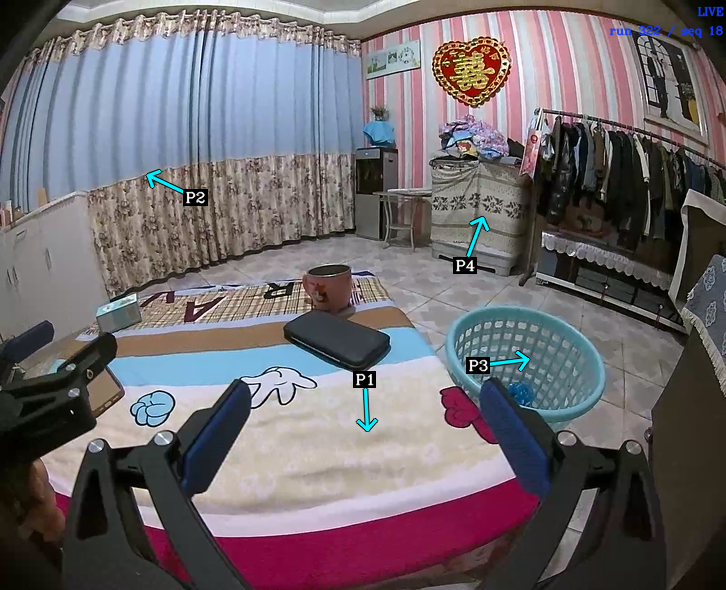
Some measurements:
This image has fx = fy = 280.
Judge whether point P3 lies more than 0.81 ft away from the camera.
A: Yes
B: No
A: Yes
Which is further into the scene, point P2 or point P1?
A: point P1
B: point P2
B: point P2
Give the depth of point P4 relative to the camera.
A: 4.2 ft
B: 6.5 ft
B: 6.5 ft
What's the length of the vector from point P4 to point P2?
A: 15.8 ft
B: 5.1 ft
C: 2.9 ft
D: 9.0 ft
D: 9.0 ft
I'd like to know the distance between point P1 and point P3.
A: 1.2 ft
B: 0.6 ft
A: 1.2 ft
